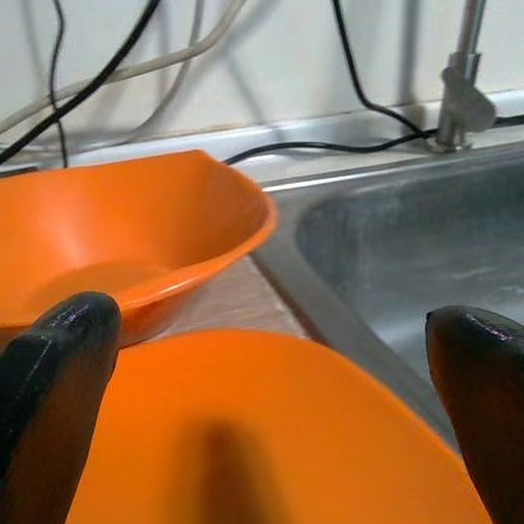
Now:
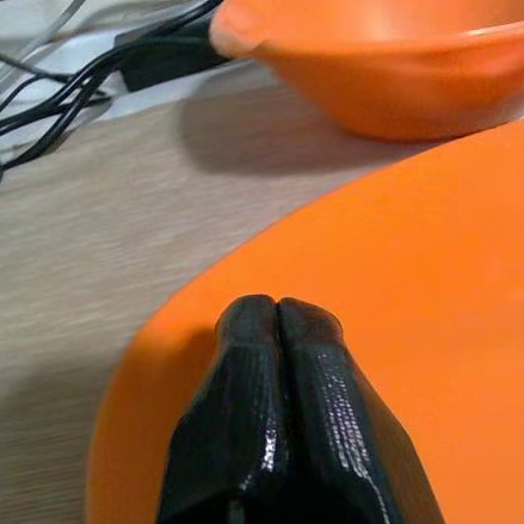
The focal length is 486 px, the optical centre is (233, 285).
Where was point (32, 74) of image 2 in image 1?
out of view
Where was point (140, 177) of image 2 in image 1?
out of view
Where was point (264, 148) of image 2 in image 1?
out of view
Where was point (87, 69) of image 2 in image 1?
out of view
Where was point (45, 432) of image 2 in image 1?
out of view
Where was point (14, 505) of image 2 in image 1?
out of view
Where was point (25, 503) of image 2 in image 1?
out of view
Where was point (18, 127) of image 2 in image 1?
out of view
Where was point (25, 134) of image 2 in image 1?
out of view
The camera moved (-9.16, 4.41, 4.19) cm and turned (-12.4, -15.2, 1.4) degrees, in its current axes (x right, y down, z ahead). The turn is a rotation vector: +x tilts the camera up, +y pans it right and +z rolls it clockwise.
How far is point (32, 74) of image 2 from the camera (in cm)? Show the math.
Match in image 1: out of view, so can't triangulate
Estimated depth ~ 39.2 cm
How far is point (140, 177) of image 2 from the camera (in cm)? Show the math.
Match in image 1: out of view, so can't triangulate
Estimated depth ~ 24.9 cm
